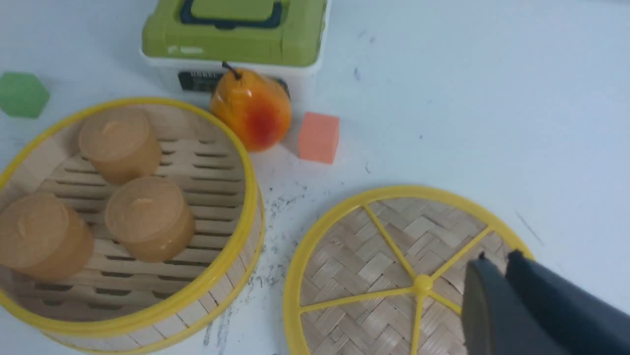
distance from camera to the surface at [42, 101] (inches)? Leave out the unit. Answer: 21.2
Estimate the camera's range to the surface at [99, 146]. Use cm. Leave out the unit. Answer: 41.0
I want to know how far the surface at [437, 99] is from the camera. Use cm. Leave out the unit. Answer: 51.3
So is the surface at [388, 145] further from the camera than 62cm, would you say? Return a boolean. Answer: False
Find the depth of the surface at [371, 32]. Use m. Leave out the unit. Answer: 0.583
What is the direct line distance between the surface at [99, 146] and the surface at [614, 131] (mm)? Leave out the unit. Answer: 520
